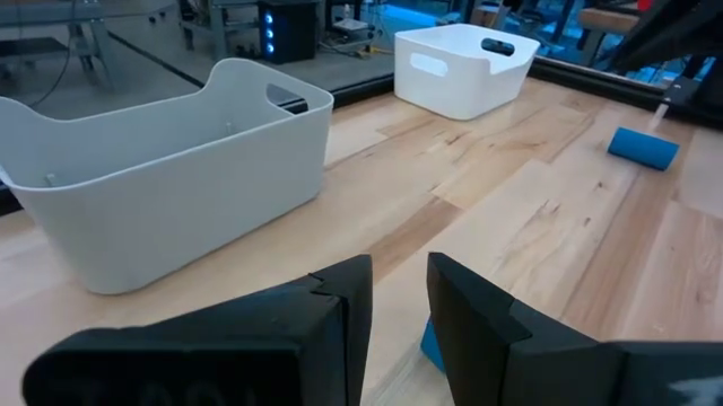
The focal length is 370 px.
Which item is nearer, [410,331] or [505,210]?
[410,331]

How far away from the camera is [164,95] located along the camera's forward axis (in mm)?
2429

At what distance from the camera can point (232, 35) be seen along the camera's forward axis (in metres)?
3.288

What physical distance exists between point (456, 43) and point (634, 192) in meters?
0.356

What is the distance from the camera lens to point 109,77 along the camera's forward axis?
99.11 inches

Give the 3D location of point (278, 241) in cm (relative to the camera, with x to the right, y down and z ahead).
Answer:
(-6.2, 2.5, 26.3)

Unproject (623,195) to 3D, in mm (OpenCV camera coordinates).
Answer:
(253, -11, 357)

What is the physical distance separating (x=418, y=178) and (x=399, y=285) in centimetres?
13.8

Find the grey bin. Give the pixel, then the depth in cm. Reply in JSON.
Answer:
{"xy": [170, 169], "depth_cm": 18.9}

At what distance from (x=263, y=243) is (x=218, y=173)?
0.215 ft

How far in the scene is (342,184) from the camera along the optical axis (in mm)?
330

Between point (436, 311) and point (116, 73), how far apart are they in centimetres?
326.9

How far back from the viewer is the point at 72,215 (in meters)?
0.167

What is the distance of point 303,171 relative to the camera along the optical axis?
0.904 feet

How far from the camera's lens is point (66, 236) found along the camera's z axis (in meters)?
0.174

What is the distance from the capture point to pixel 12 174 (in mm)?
231

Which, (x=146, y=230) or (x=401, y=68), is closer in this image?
(x=146, y=230)

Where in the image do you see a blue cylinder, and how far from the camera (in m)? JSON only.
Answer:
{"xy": [644, 147], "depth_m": 0.407}

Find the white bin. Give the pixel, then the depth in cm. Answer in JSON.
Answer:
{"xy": [463, 68], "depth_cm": 42.9}

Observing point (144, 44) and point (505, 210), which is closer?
point (505, 210)
